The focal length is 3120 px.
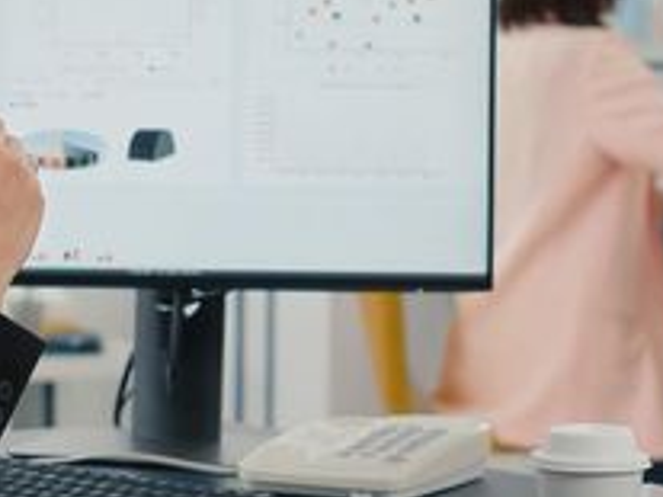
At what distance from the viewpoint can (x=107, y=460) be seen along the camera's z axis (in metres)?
2.34

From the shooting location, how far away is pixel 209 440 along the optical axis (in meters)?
2.44

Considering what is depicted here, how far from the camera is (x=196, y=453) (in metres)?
2.38

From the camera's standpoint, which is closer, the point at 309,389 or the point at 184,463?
the point at 184,463

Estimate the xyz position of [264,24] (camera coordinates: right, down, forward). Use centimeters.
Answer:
(-5, -17, 240)

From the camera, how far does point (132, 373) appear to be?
2.51 metres

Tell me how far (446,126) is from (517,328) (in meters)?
1.84

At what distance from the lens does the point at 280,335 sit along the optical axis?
5.03 metres

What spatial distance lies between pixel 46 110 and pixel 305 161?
20cm

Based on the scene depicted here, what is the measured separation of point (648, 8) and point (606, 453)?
3.33 metres

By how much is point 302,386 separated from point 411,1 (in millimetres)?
2627

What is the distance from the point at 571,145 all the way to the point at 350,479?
6.90ft

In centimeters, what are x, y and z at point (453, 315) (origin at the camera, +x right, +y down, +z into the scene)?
(19, 11, 499)

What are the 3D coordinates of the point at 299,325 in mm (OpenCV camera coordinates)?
(-51, 123, 4983)

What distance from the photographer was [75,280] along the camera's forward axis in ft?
7.90

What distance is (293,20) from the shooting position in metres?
2.41

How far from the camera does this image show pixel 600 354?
420cm

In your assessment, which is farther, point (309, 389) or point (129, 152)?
point (309, 389)

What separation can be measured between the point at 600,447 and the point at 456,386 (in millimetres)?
2456

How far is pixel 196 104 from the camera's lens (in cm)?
241
